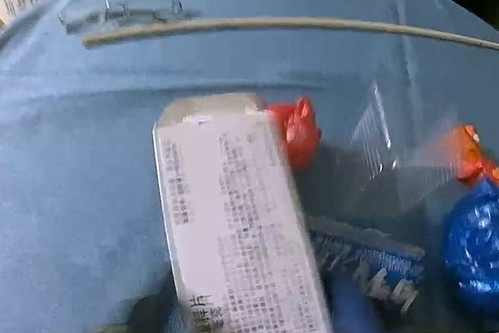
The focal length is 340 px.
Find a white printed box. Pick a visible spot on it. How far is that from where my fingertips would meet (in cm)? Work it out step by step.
Where the fingertips would meet: pixel (254, 269), depth ≈ 13.1 cm
White printed box: pixel (245, 245), depth ≈ 10.5 cm
Forward = object depth − fingertip depth = 10.5 − 13.1 = -2.6 cm
Right of the fingertips ≈ -0.3 cm
Down from the fingertips ≈ -1.5 cm
Straight-line distance = √(forward² + right² + down²) = √((-2.6)² + (-0.3)² + (-1.5)²) = 3.0 cm
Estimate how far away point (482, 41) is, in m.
0.375
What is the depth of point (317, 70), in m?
0.272
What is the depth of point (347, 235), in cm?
14.5
